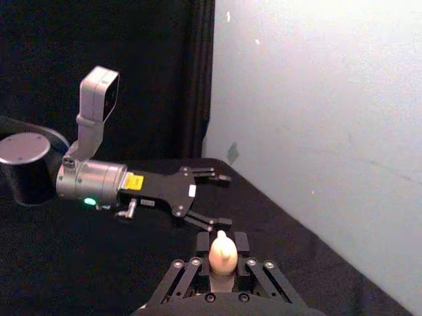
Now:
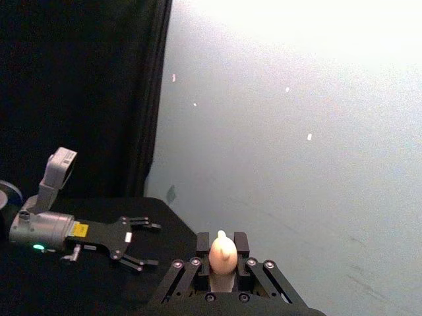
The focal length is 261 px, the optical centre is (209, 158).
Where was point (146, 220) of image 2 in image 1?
[212, 171]
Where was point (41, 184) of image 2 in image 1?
[78, 117]
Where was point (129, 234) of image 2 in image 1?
[193, 187]
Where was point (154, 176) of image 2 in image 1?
[212, 136]
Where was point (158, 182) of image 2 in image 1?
[217, 141]
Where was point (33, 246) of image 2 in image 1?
[85, 201]
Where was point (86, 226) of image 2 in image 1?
[141, 177]
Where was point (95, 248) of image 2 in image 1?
[154, 203]
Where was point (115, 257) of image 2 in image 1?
[178, 213]
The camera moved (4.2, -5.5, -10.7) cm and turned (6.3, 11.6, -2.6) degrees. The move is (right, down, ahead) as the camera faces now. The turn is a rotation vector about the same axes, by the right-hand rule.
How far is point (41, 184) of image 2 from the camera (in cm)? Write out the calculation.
In image 1: (78, 117)
Lens distortion: small
With the camera's turn undone = (78, 117) rotated by (-6.3, -11.6, 2.6) degrees = (7, 135)
Parallax in y = 135 − 184 = -49 px
Pixels from centre = 135 − 158 = -23 px
Depth = (focal length × move down − pixels from centre × move ahead) ÷ parallax = (261 × (-5.5) − (-23) × (-10.7)) ÷ (-49) = (-1435.5 − 246.1) ÷ (-49) = -1681.6 ÷ (-49) = 34.3 cm
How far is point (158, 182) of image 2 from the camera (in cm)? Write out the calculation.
In image 1: (217, 141)
Lens distortion: small
With the camera's turn undone = (217, 141) rotated by (-6.3, -11.6, 2.6) degrees = (164, 169)
Parallax in y = 169 − 182 = -13 px
Pixels from centre = 169 − 158 = 11 px
Depth = (focal length × move down − pixels from centre × move ahead) ÷ parallax = (261 × (-5.5) − 11 × (-10.7)) ÷ (-13) = (-1435.5 − (-117.7)) ÷ (-13) = -1317.8 ÷ (-13) = 101.4 cm
